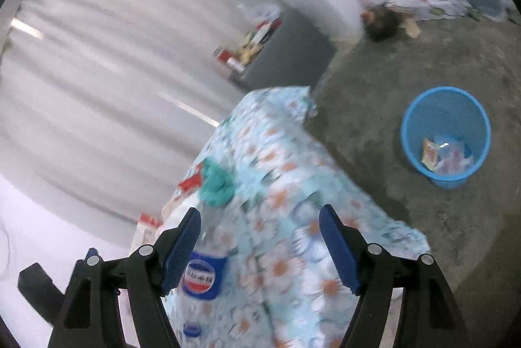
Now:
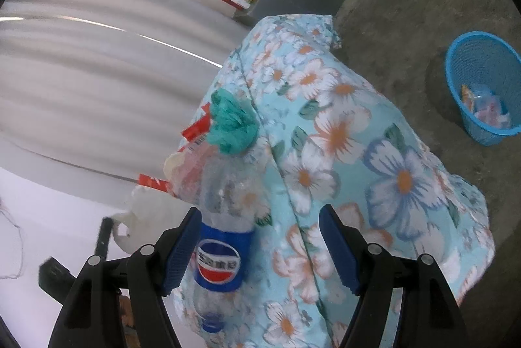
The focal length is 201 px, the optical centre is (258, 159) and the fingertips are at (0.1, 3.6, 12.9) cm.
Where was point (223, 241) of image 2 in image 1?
[205, 261]
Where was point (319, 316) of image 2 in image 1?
[265, 314]
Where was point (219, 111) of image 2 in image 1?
[207, 176]
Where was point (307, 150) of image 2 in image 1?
[263, 207]
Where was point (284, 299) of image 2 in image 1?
[243, 304]
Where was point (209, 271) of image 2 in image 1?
[193, 283]
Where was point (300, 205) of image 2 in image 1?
[255, 242]
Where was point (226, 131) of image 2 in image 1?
[212, 191]
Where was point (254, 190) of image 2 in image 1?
[228, 231]
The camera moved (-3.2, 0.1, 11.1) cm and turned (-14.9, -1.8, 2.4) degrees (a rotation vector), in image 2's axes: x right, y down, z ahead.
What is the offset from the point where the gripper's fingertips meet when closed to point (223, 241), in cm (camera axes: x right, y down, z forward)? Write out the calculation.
In image 1: (205, 261)
Lens distortion: too large to triangulate
Depth ≈ 18.4 cm
Right of the camera ≈ -3.4 cm
Down from the camera ≈ 8.0 cm
From the fingertips = (right, down, depth) - fingertips = (-3.4, 8.0, 18.4) - (0.1, 3.6, 12.9) = (-3.5, 4.4, 5.5) cm
Is that point where the fingertips would close? no
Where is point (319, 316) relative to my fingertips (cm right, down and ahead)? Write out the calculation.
In image 1: (265, 314)
Lens distortion: large, but it mostly cancels out here
Corrected for the turn = (265, 314) rotated by (14.9, 1.8, -2.4) degrees = (275, 243)
Shift in y = 243 - 316 = -73 px
Pixels from centre = 243 - 159 = 84 px
Depth = (focal length × move down - pixels from centre × move ahead) / shift = (201 × 0.1 - 84 × 11.1) / (-73) = (20.1 - 932.4) / (-73) = -912.3 / (-73) = 12.5 cm
Right of the camera ≈ 5.2 cm
Down from the camera ≈ 13.2 cm
From the fingertips = (right, down, depth) - fingertips = (5.2, 13.2, 12.5) - (0.1, 3.6, 12.9) = (5.1, 9.6, -0.4) cm
Is that point where the fingertips would close? no
